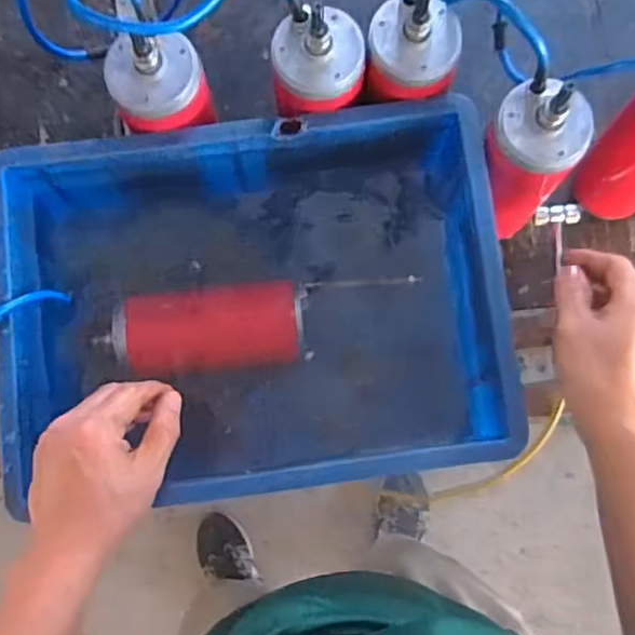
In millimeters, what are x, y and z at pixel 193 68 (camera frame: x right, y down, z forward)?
(-97, -194, 523)

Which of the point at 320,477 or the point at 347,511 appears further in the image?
the point at 347,511

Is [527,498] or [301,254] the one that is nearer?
[301,254]

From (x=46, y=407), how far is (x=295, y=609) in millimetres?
261

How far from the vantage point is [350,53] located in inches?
20.58

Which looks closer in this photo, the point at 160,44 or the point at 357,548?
the point at 160,44

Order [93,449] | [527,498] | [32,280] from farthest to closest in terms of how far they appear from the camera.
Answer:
[527,498] → [32,280] → [93,449]

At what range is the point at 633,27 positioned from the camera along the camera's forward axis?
2.297ft

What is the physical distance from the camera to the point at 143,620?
1262mm

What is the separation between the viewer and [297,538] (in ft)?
4.421

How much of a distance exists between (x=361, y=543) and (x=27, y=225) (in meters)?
0.989

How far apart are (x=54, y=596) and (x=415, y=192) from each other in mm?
431

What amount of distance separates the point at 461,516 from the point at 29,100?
1.071 meters

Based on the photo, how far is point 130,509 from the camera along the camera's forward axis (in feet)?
1.434

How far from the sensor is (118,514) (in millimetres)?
431

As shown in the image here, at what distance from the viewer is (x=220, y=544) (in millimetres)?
1288

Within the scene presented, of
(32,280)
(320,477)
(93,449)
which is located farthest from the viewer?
(32,280)

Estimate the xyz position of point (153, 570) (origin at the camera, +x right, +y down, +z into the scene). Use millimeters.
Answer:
(-333, 515, 1295)

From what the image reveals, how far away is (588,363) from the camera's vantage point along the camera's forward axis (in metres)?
0.448

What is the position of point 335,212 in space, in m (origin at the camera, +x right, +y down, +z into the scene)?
(0.016, -0.093, 0.587)

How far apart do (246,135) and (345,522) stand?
3.200ft

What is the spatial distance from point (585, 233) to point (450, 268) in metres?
0.161

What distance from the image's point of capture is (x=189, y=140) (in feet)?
1.786
